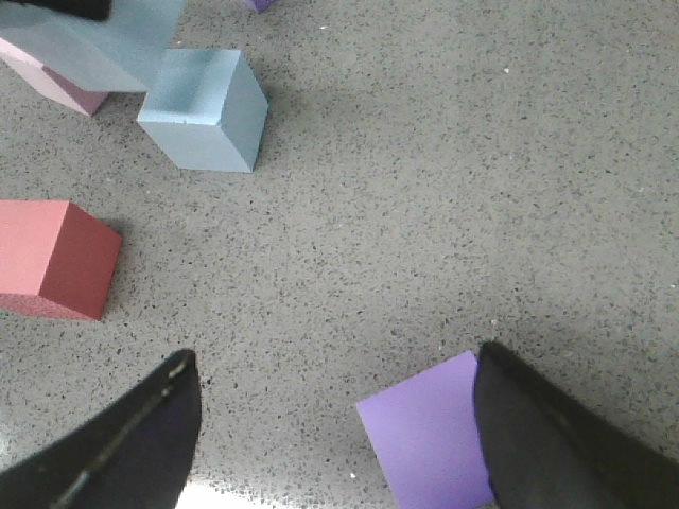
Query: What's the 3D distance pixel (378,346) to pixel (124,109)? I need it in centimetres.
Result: Around 28.5 cm
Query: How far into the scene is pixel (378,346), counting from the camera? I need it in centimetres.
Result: Around 31.8 cm
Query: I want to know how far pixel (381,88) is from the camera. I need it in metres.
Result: Around 0.391 m
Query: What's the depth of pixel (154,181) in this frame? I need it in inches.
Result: Around 15.6 in
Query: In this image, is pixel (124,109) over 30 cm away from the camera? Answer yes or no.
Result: Yes
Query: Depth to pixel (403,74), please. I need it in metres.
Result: Around 0.392 m
